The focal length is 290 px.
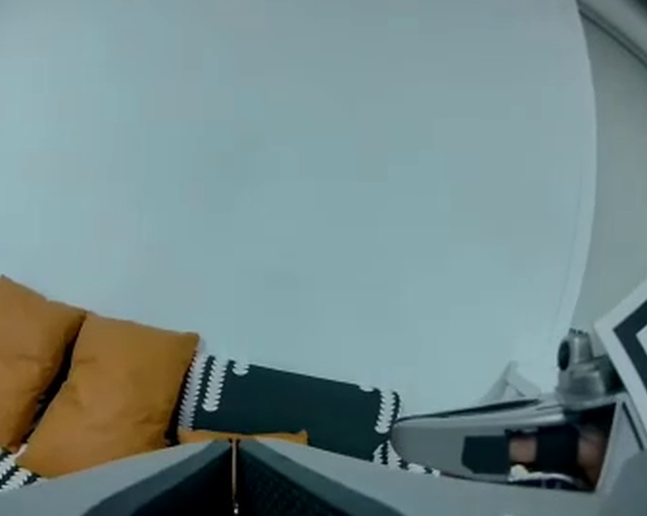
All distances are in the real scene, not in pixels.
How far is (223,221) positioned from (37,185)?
2.452 feet

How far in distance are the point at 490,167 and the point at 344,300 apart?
0.63 meters

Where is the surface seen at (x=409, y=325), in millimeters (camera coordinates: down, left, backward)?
(201, -272, -905)

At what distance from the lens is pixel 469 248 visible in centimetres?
91.7

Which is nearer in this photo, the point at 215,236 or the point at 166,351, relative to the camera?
the point at 166,351

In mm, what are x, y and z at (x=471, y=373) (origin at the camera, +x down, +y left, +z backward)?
(369, -519, -945)

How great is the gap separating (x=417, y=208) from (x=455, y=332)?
408mm

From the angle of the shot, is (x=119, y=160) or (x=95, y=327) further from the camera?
(x=119, y=160)

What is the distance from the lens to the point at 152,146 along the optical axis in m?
0.78

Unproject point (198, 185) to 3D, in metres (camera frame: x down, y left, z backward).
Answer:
(-0.228, 0.359, -0.805)

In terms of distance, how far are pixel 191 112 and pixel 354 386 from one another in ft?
3.25

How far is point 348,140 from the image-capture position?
85.6cm

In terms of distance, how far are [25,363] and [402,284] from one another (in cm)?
116.3

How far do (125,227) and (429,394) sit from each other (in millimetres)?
1142

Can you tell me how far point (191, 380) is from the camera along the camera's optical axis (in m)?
0.75

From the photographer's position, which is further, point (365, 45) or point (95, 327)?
point (365, 45)

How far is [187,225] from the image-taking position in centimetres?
80.6

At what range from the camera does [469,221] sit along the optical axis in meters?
0.91

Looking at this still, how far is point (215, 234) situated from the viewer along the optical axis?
819 millimetres

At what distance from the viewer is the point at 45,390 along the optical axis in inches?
21.01

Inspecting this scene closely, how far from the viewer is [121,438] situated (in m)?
0.48
